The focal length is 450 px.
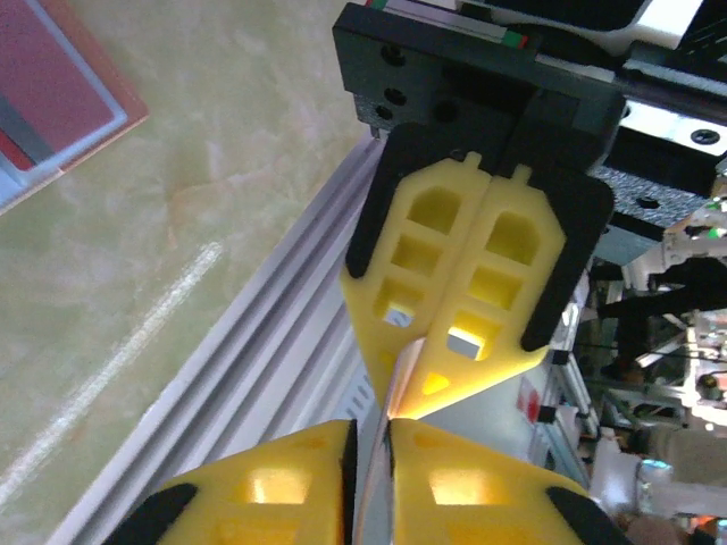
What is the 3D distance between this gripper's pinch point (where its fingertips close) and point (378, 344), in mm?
17

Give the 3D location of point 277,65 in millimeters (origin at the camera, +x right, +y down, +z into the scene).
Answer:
(-62, -151, 323)

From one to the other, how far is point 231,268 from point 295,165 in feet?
0.317

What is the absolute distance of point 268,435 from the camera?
31.4 centimetres

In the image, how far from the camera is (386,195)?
10.5cm

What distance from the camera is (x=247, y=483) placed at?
0.222 ft

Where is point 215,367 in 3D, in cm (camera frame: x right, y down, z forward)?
(-9.4, 6.0, 28.3)

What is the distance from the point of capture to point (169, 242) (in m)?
0.259

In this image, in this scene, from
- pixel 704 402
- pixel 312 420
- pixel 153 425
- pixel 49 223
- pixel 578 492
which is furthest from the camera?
pixel 704 402

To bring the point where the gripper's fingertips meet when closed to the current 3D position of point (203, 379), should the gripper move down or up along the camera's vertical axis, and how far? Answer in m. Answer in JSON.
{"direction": "down", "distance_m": 0.037}

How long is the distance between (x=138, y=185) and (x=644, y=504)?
964 millimetres

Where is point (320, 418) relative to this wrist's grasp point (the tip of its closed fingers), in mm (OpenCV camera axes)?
(-35, 86, 257)

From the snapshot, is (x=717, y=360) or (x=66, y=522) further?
(x=717, y=360)

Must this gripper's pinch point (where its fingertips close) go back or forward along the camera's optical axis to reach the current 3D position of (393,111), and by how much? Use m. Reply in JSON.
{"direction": "forward", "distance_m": 0.035}

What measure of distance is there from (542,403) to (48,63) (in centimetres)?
74.4

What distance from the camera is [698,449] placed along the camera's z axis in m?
1.698

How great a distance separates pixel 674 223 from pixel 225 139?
25.2 cm

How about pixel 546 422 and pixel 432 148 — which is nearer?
pixel 432 148

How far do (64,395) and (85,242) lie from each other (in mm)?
76

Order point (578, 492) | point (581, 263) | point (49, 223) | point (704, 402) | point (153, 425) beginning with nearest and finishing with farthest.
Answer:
1. point (578, 492)
2. point (581, 263)
3. point (49, 223)
4. point (153, 425)
5. point (704, 402)

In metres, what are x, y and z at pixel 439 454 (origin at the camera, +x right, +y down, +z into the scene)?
(0.012, 0.030, 0.073)

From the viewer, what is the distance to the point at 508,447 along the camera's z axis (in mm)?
610

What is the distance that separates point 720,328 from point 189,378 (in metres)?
3.669

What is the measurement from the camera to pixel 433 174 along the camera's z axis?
10.3 cm

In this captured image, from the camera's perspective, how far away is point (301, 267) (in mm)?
339

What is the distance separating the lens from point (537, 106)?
3.87 inches

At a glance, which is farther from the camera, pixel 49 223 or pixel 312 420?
pixel 312 420
